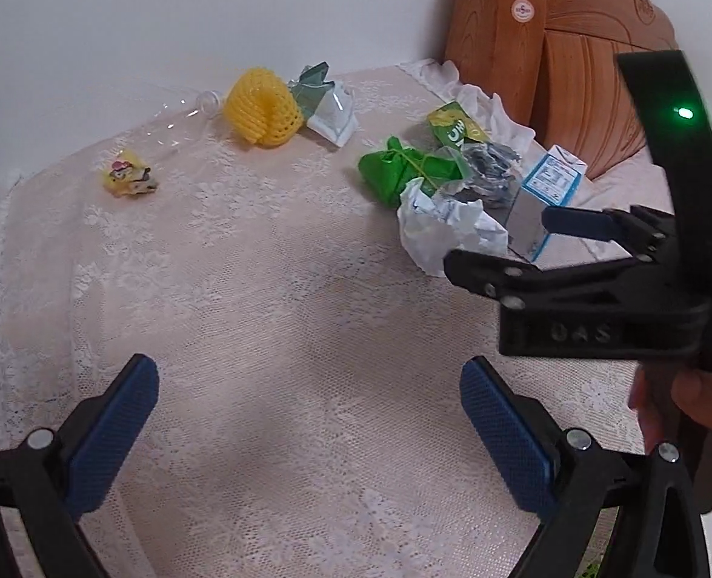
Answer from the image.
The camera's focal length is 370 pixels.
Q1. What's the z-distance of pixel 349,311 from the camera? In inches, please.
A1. about 10.4 in

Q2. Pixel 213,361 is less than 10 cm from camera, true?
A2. no

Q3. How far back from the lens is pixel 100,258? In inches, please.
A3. about 10.2 in

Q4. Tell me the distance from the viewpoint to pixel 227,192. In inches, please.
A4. about 12.3 in

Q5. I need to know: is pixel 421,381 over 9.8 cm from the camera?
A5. yes

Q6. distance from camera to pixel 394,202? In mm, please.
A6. about 321 mm

